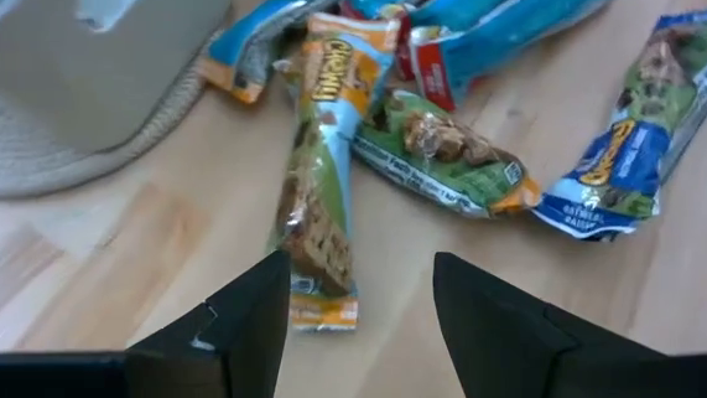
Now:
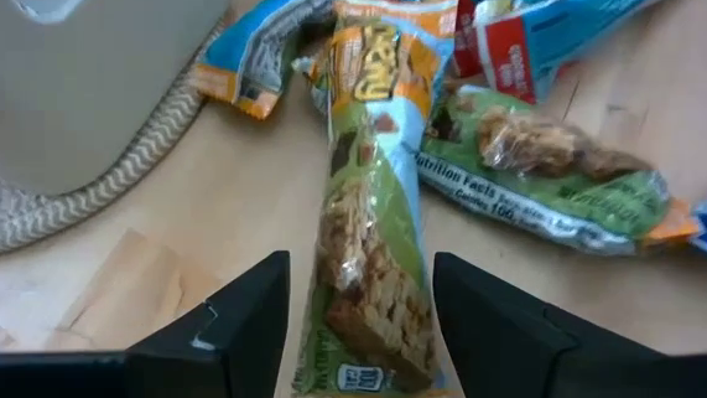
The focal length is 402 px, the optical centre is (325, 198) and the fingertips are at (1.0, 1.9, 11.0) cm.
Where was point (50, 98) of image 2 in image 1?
[95, 84]
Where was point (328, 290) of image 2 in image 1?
[282, 225]
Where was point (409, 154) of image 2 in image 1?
[343, 140]
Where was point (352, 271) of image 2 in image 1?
[298, 216]
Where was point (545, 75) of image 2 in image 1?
[458, 86]
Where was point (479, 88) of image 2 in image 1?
[409, 93]
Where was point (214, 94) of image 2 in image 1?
[214, 82]
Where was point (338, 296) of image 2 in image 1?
[288, 231]
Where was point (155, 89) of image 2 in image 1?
[168, 75]
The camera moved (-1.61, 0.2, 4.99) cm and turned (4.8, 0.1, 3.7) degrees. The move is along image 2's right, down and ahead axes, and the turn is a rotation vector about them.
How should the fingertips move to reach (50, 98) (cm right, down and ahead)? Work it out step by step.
Match in image 1: (95, 84)
Lens distortion: small
With the camera's turn undone = (95, 84) rotated by (-4.8, -0.1, -3.7) degrees = (93, 134)
Disparity in x = 93 − 50 = 43 px
Pixels from centre = 93 − 325 = -232 px
Depth = (focal length × move right − pixels from centre × move ahead) / disparity = (402 × (-1.61) − (-232) × 4.99) / 43 = (-647.22 − (-1157.68)) / 43 = 510.46 / 43 = 11.9 cm
Right of the camera ≈ -8.3 cm
Down from the camera ≈ -3.0 cm
Offset = (right, down, depth) − fingertips = (-8.3, -3.0, 11.9) − (1.0, 1.9, 11.0) = (-9.3, -4.9, 0.9) cm
Would closing now pinch that exact spot? no
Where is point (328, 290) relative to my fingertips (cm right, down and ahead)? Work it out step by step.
Match in image 1: (282, 225)
Lens distortion: small
With the camera's turn undone = (282, 225) rotated by (-4.8, -0.1, -3.7) degrees = (284, 262)
Disparity in x = 284 − 328 = -44 px
Pixels from centre = 284 − 325 = -41 px
Depth = (focal length × move right − pixels from centre × move ahead) / disparity = (402 × (-1.61) − (-41) × 4.99) / (-44) = (-647.22 − (-204.59)) / (-44) = -442.63 / (-44) = 10.1 cm
Right of the camera = (x − centre x) × depth / focal length = (328 − 325) × 10.1 / 402 = 0.1 cm
Down from the camera = (y − centre y) × depth / focal length = (290 − 198) × 10.1 / 402 = 2.3 cm
Offset = (right, down, depth) − fingertips = (0.1, 2.3, 10.1) − (1.0, 1.9, 11.0) = (-0.9, 0.4, -0.9) cm
Would closing now pinch that exact spot? yes
